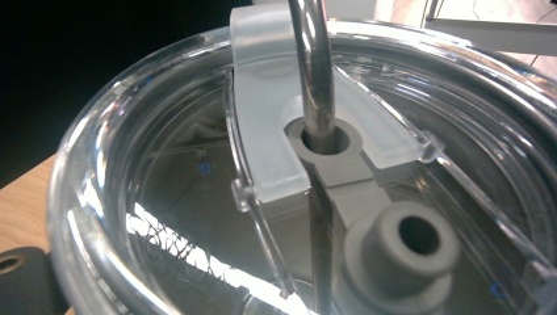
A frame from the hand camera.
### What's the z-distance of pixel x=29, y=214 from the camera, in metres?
~0.38 metres

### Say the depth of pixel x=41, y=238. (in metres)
~0.36 metres

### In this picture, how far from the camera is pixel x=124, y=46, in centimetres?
~132 centimetres

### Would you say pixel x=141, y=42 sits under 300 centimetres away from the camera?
Yes

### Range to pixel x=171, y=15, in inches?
~57 inches

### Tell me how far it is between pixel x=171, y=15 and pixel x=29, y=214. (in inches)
~53 inches

